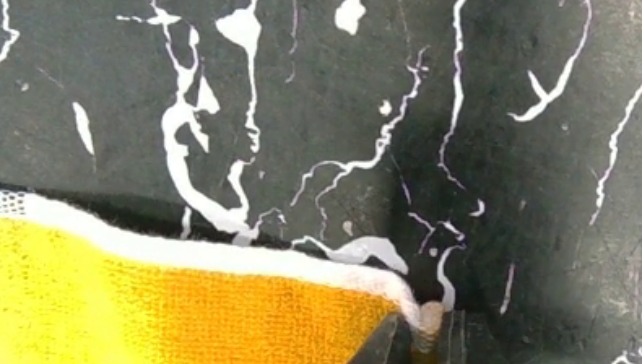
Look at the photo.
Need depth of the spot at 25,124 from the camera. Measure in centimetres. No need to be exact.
16 cm
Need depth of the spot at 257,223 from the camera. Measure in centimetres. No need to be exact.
15 cm
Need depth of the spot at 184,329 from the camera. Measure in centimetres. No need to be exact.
16 cm
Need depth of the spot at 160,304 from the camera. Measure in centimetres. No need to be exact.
16 cm
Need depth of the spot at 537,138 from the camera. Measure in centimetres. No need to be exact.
13 cm
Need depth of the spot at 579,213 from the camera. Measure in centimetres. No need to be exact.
13 cm
